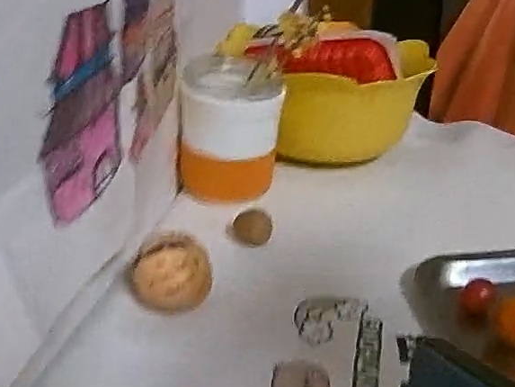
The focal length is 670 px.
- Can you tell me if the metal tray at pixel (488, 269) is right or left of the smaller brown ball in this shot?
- right
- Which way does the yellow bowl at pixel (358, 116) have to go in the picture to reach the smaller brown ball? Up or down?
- down
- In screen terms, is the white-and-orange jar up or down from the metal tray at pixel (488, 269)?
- up
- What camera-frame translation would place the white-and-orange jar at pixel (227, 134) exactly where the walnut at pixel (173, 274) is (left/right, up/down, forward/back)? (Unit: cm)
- left by 3.8 cm; down by 9.0 cm; back by 12.6 cm
